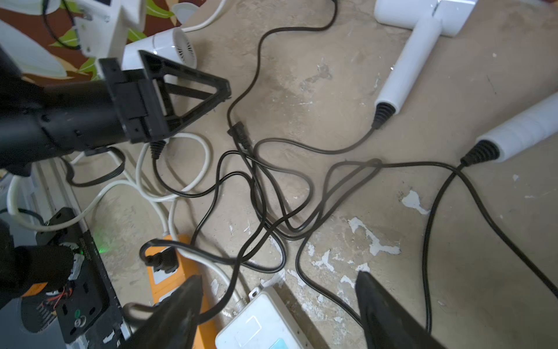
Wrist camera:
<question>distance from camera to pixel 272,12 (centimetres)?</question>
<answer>39.0 centimetres.</answer>
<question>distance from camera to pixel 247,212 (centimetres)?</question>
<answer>28.2 centimetres.</answer>
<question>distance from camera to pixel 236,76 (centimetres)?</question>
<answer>36.2 centimetres.</answer>
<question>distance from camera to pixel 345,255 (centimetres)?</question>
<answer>23.9 centimetres.</answer>
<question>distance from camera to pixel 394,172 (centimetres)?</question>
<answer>25.3 centimetres.</answer>
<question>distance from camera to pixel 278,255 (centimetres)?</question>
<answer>25.6 centimetres.</answer>
